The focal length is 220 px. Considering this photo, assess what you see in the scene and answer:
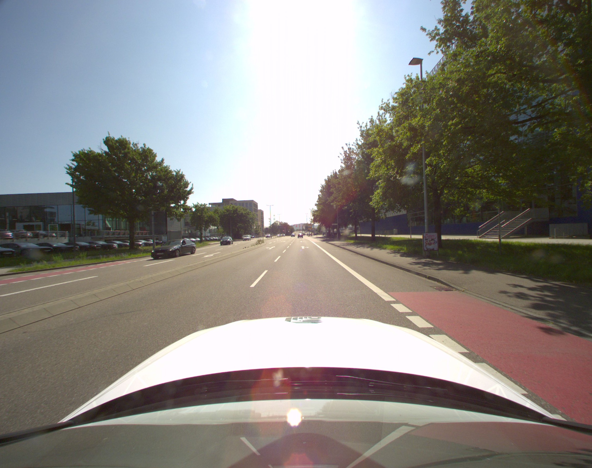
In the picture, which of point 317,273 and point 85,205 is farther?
point 85,205

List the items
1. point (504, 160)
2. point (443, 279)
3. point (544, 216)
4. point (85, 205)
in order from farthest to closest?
1. point (85, 205)
2. point (544, 216)
3. point (504, 160)
4. point (443, 279)

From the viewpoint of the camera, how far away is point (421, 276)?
24.7ft

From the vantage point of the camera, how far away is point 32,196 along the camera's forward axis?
45357mm

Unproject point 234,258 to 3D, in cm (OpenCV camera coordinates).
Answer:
(-420, 165, 1425)

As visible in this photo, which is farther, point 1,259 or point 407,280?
point 1,259

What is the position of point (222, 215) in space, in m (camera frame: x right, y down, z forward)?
(-22.62, -4.84, 64.70)

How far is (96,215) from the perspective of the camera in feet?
89.1

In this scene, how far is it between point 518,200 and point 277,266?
63.6ft

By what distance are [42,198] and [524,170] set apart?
7344cm

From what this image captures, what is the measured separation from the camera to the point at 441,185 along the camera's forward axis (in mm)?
17301

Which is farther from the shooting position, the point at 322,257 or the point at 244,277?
the point at 322,257

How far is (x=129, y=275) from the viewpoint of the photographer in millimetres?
9155

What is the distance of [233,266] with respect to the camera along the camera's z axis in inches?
419

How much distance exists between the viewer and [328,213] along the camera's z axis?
50.0 m

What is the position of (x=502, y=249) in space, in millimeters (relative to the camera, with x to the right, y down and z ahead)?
(13386, 1068, 14638)

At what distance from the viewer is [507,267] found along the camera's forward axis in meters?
7.42

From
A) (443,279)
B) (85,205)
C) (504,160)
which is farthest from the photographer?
(85,205)

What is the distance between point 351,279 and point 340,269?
2.00 m

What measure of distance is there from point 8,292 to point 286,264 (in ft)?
30.8

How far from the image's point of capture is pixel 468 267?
27.0 ft

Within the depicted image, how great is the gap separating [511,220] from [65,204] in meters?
72.8

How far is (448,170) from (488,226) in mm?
27264
